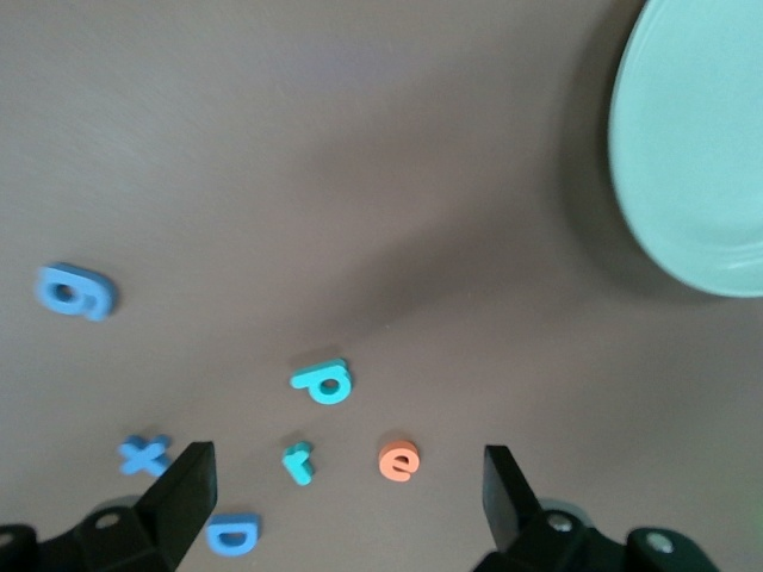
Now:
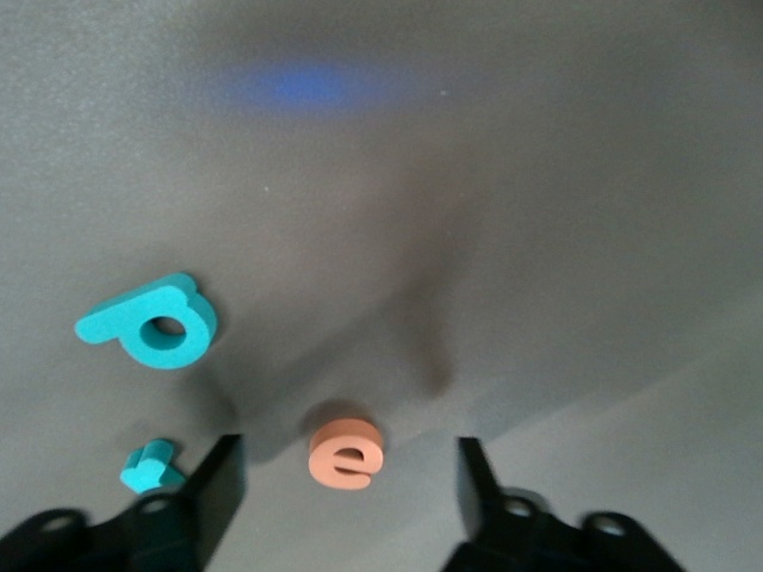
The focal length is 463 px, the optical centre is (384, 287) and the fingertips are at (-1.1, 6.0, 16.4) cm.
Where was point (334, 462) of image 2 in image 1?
[393, 463]
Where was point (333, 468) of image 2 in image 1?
[392, 467]
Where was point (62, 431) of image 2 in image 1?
[259, 431]
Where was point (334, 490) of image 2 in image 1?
[390, 480]
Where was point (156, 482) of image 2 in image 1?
[299, 465]
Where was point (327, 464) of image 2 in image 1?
[389, 464]
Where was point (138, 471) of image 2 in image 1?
[292, 457]
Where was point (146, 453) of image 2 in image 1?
[297, 448]
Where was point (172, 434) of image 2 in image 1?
[311, 439]
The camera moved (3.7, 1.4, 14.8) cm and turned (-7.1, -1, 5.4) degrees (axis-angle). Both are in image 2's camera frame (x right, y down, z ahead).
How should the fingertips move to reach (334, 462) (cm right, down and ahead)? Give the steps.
Same point in image 1: (393, 463)
Lens distortion: small
Corrected for the turn = (393, 463) rotated by (7.1, 1, -5.4) degrees = (414, 398)
Shift in x = 414 - 334 = 80 px
Pixels from centre = 414 - 384 = 30 px
Depth = (focal length × move right - pixels from centre × move ahead) / shift = (463 × 3.7 - 30 × 14.8) / 80 = (1713.1 - 444) / 80 = 1269.1 / 80 = 15.9 cm
Right of the camera = (x - centre x) × depth / focal length = (334 - 384) × 15.9 / 463 = -1.7 cm
Down from the camera = (y - centre y) × depth / focal length = (462 - 287) × 15.9 / 463 = 6.0 cm
From the fingertips = (right, down, depth) - fingertips = (-1.7, 6.0, 15.9) - (-1.1, 6.0, 16.4) = (-0.6, 0.0, -0.5) cm
Would closing now pinch that exact spot? yes
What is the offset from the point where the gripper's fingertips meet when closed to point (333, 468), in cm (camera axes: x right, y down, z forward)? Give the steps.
Same point in image 1: (392, 467)
Lens distortion: small
Corrected for the turn = (392, 467) rotated by (7.1, 1, -5.4) degrees = (413, 402)
Shift in x = 413 - 333 = 80 px
Pixels from centre = 413 - 384 = 29 px
Depth = (focal length × move right - pixels from centre × move ahead) / shift = (463 × 3.7 - 29 × 14.8) / 80 = (1713.1 - 429.2) / 80 = 1283.9 / 80 = 16.0 cm
Right of the camera = (x - centre x) × depth / focal length = (333 - 384) × 16.0 / 463 = -1.8 cm
Down from the camera = (y - centre y) × depth / focal length = (468 - 287) × 16.0 / 463 = 6.3 cm
From the fingertips = (right, down, depth) - fingertips = (-1.8, 6.3, 16.0) - (-1.1, 6.0, 16.4) = (-0.7, 0.3, -0.4) cm
Would closing now pinch that exact spot? yes
